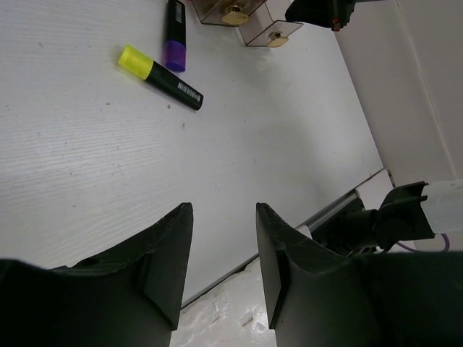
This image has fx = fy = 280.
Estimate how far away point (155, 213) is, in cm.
28.9
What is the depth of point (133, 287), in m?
0.064
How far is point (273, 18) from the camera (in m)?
0.408
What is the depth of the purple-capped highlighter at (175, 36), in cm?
35.4
